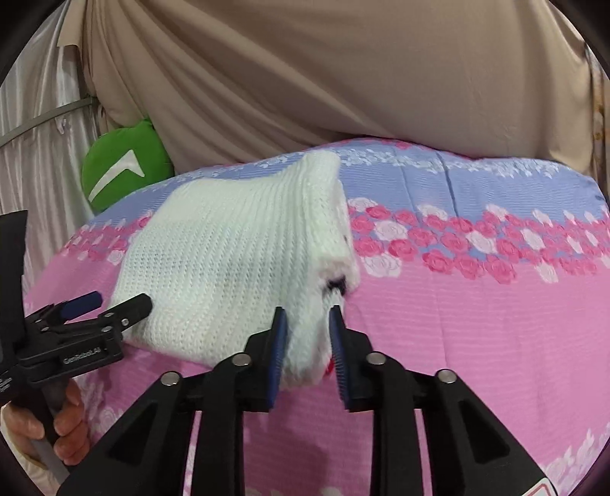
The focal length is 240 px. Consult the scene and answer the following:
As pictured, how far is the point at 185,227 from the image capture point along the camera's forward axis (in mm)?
193

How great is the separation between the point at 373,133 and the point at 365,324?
432 mm

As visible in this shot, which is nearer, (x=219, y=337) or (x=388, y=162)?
(x=219, y=337)

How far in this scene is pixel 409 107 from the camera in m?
0.36

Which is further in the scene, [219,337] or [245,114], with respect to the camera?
[245,114]

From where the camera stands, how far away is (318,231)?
14.6cm

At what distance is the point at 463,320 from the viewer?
15.0 cm

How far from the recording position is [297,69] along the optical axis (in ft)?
1.17

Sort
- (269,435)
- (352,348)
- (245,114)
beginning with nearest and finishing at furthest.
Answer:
(352,348), (269,435), (245,114)

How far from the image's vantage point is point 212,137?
535 mm

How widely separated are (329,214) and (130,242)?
358 mm

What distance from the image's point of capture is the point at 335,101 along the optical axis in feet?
1.30

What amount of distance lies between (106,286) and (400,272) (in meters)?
0.38

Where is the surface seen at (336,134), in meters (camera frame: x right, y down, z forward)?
(0.070, -0.282, 0.496)

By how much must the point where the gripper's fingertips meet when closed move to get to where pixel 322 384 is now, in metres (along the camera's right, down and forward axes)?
(0.010, 0.048, 0.010)

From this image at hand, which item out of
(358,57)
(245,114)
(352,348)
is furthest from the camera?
(245,114)

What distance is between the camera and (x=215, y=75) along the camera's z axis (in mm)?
401

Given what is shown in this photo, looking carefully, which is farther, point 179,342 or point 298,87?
point 298,87

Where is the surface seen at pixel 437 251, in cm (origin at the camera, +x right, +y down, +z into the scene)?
(13.2, -0.4, 21.1)

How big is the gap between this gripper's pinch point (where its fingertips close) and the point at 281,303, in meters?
0.02

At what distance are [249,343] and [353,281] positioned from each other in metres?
0.11

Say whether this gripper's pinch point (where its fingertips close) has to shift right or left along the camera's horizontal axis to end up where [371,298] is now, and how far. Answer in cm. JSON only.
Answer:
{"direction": "right", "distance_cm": 5.2}

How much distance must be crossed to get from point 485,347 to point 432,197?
0.22 m

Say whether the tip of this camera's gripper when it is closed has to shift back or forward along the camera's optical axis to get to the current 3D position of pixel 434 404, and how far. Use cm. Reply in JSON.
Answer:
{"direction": "back", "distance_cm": 7.2}

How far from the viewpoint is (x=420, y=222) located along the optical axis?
9.84 inches

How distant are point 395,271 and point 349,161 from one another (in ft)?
0.80

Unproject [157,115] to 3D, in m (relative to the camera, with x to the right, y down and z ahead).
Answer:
(-0.425, -0.400, 0.480)
